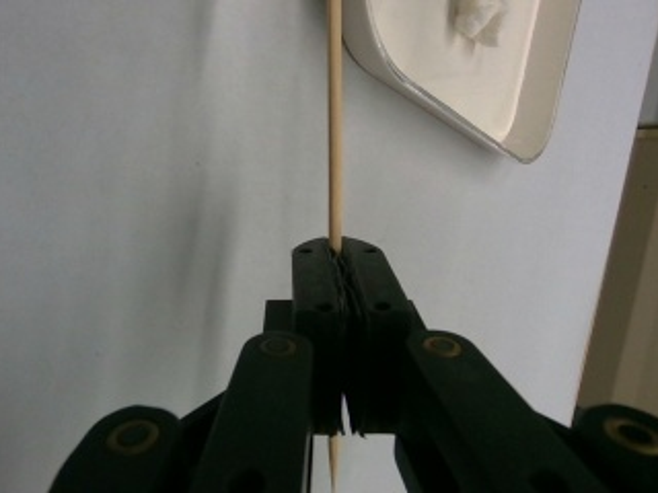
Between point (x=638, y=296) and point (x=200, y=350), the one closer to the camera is point (x=200, y=350).
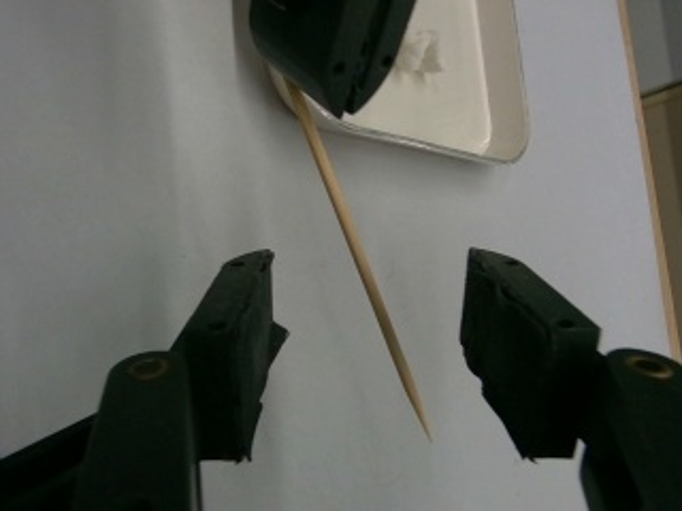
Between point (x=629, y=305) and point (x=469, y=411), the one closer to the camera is point (x=469, y=411).
